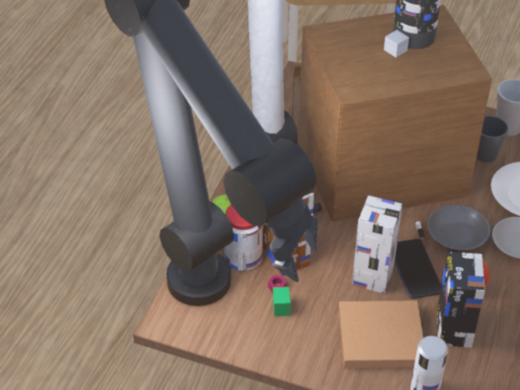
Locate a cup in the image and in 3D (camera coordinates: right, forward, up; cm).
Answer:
[491, 138], at (50.9, 242.2, 12.4)

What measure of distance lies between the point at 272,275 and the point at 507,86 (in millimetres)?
748

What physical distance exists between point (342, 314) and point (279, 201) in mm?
536

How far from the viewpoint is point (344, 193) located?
230.0 cm

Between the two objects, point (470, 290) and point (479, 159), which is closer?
point (470, 290)

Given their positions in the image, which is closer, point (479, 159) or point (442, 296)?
point (442, 296)

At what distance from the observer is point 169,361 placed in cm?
300.2

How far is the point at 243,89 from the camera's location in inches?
150.60

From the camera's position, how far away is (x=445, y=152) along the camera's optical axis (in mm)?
2292

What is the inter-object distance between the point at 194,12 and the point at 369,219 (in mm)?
2222

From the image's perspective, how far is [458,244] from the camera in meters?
2.30

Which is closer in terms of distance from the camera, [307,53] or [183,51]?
[183,51]

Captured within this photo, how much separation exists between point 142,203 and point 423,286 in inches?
55.36

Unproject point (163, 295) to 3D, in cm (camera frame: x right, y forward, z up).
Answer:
(-19.2, 220.5, -20.0)

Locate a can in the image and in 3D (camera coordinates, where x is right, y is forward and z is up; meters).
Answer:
(429,364), at (0.299, 1.948, -0.299)

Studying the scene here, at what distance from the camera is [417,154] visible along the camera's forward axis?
2.27 m

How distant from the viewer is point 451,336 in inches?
82.67

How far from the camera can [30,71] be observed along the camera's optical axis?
12.749 feet

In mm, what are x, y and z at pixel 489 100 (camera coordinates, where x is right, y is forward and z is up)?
(789, 3795, 325)
